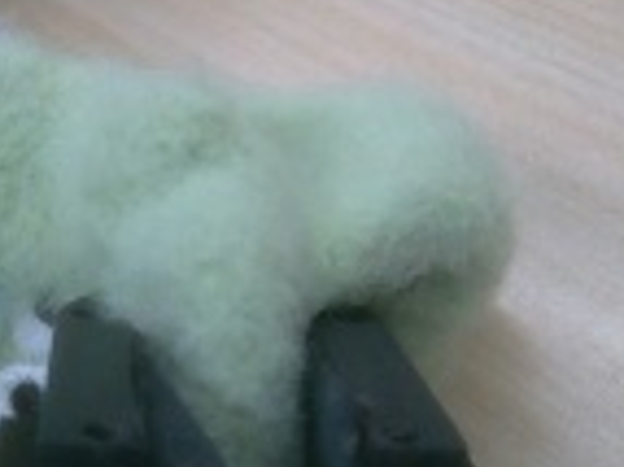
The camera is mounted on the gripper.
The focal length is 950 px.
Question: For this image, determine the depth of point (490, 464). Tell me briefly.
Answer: In camera coordinates, point (490, 464) has a depth of 12.8 centimetres.

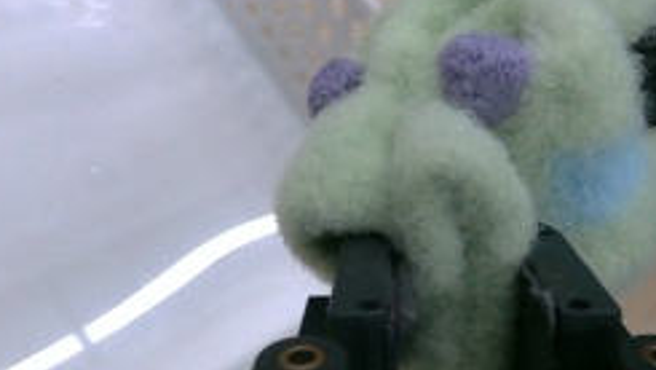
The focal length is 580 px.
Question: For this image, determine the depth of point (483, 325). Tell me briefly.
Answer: In camera coordinates, point (483, 325) has a depth of 8.8 centimetres.

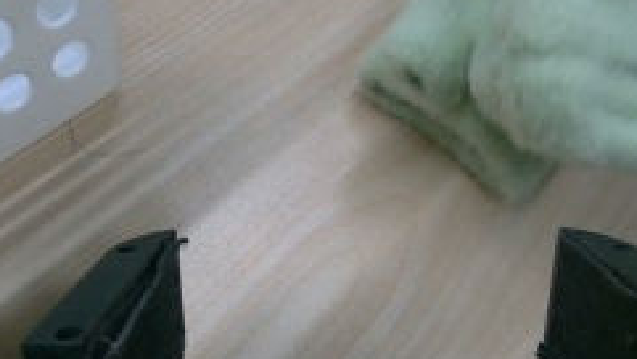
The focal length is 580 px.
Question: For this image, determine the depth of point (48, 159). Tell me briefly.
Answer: In camera coordinates, point (48, 159) has a depth of 14.1 centimetres.

